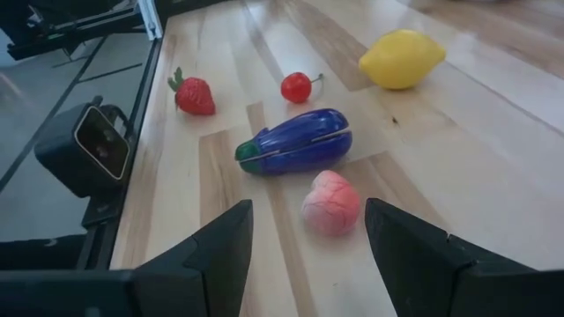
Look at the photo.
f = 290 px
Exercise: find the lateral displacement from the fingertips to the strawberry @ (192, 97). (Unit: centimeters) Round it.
Left 9 centimeters.
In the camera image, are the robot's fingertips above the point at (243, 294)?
Yes.
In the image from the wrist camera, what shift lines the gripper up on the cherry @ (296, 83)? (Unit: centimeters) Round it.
Left 0 centimeters and up 3 centimeters.
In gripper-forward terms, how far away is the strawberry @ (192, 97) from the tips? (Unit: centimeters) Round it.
15 centimeters.
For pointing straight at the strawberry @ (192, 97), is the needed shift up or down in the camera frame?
Up.
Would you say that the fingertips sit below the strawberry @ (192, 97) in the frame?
Yes.
